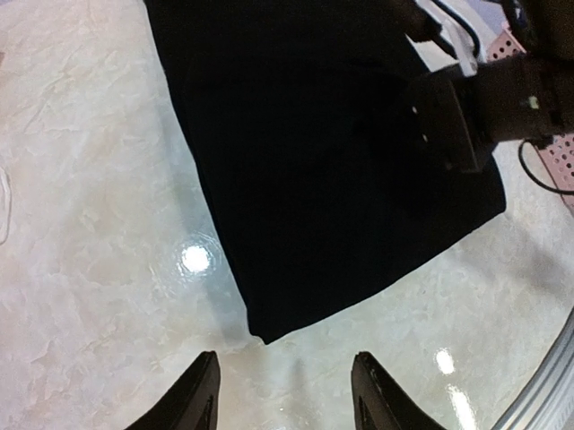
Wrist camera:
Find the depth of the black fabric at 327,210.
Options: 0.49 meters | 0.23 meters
0.23 meters
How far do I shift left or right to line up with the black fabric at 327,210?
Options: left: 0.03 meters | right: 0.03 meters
right: 0.03 meters
